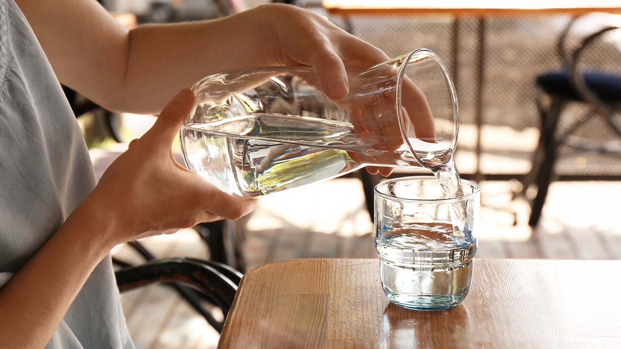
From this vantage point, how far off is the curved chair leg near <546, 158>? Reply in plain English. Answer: The curved chair leg near <546, 158> sits about 2.99 metres away.
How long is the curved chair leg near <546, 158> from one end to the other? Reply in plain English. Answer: Roughly 0.40 metres at its longest.
